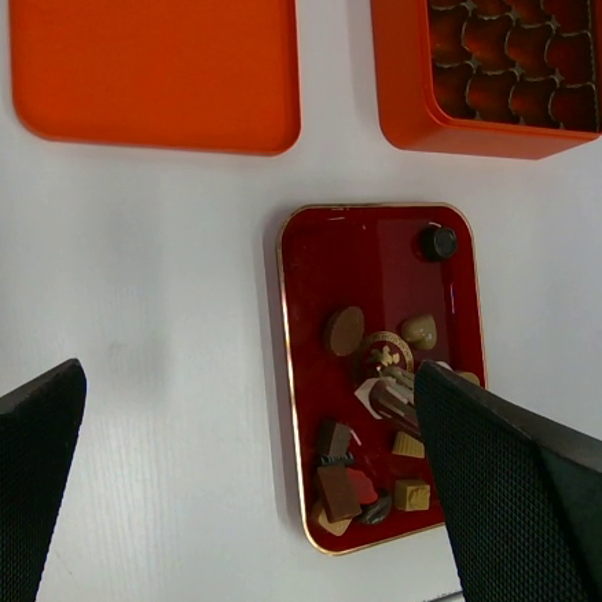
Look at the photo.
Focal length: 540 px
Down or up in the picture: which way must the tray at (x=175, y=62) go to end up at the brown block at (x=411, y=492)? down
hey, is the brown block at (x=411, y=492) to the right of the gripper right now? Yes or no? yes
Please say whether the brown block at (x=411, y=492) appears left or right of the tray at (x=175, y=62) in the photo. right
